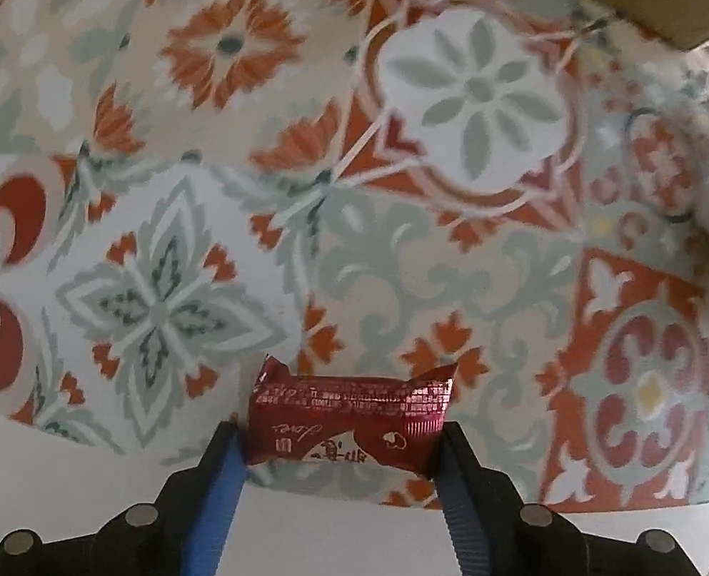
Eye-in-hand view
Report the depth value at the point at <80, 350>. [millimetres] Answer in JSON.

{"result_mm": 125}

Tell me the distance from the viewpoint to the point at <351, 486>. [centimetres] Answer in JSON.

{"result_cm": 13.1}

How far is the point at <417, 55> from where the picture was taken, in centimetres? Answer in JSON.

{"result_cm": 14.5}

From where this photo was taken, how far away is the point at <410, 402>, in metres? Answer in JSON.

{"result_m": 0.102}

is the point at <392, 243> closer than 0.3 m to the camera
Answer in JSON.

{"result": true}

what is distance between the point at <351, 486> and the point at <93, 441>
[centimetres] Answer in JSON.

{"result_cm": 8.9}

